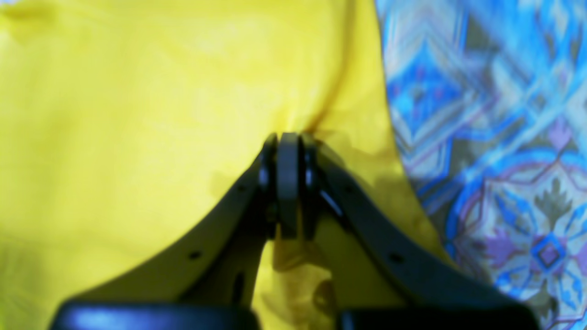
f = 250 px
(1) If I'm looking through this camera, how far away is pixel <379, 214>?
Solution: Approx. 2.8 inches.
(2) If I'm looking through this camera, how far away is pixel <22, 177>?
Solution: Approx. 6.3 inches.
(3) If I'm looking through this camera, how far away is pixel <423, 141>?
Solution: Approx. 4.6 inches.
